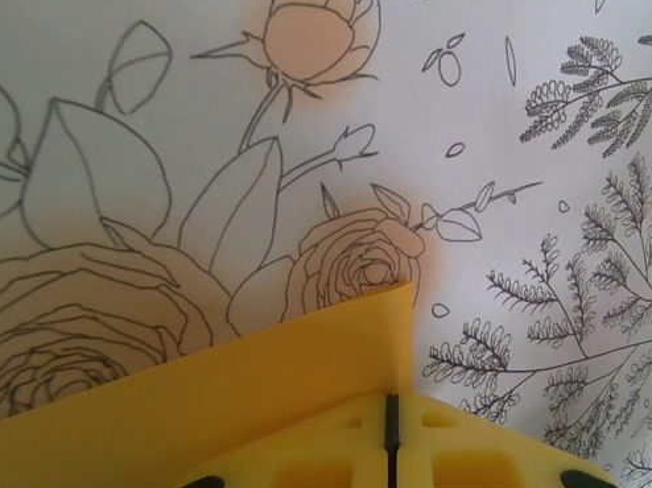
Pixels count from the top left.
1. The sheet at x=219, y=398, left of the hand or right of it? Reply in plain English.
Easy: left.
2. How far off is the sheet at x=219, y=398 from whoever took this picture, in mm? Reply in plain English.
74mm or so.
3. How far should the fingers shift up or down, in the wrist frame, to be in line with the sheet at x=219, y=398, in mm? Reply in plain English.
Approximately 17mm up.
